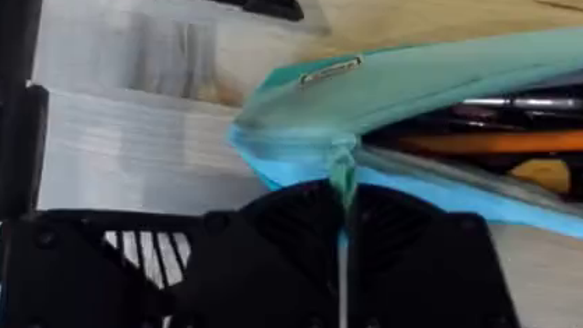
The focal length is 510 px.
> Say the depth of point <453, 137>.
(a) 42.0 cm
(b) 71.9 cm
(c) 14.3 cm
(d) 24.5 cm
(d)
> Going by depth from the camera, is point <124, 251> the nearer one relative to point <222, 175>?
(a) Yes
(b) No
(a)
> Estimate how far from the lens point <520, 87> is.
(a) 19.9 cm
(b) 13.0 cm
(a)
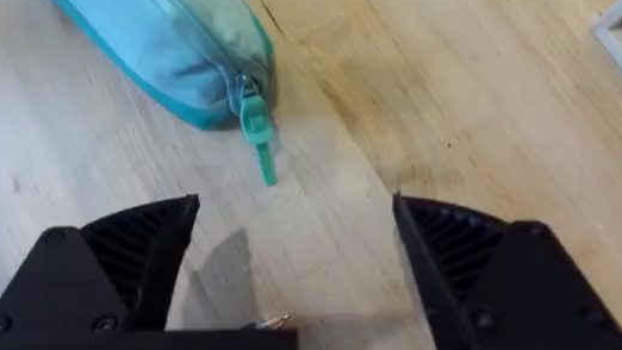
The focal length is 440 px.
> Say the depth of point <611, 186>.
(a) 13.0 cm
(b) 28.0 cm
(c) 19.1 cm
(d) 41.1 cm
(b)
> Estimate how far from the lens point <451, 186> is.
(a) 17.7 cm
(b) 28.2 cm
(b)
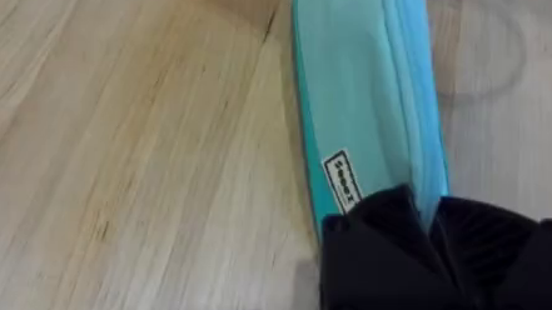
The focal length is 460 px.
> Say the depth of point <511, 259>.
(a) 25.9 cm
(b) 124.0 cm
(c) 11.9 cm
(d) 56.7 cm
(c)
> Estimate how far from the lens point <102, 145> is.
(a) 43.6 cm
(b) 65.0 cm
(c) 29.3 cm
(c)
